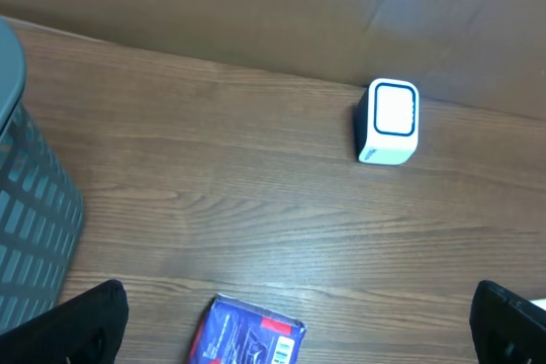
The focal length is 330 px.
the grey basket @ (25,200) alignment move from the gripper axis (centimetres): left by 23.6 / down by 6.7
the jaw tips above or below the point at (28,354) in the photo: above
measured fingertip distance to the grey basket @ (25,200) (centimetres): 30.3
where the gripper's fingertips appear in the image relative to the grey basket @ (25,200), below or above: below
